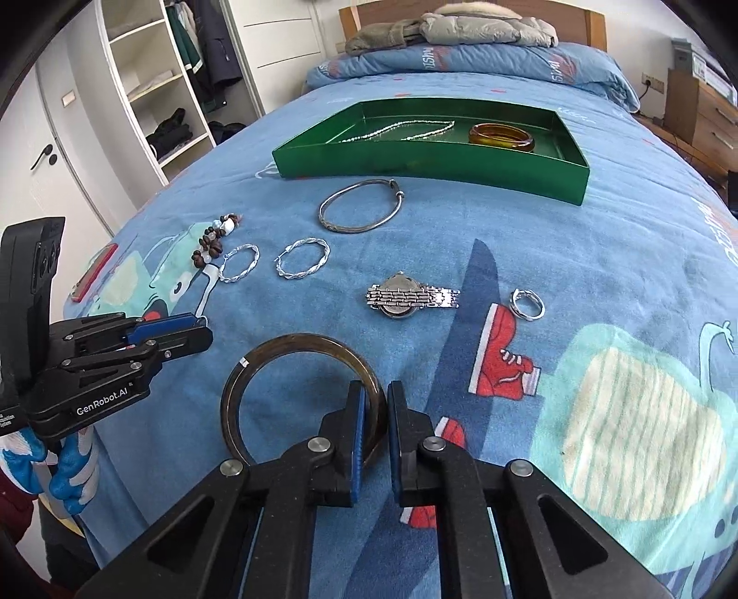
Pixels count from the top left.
Q: The spot at x=178, y=402 or the spot at x=541, y=359, which one's closer?
A: The spot at x=541, y=359
Q: is the spot at x=555, y=308 behind the spot at x=212, y=272 depth-wise
True or false?
A: False
Q: Which is farther out, the spot at x=577, y=350 or the spot at x=420, y=533?
A: The spot at x=577, y=350
Q: For this image, determine the depth of the spot at x=307, y=468.
A: 6.4 cm
Q: Q: distance between the spot at x=178, y=402 and the spot at x=212, y=272?
A: 11.8 cm
Q: how far between the spot at x=555, y=308 and the spot at x=420, y=533
A: 12.4 cm
Q: Can you estimate how far the spot at x=541, y=359 is from the spot at x=577, y=350?
A: 2.1 cm
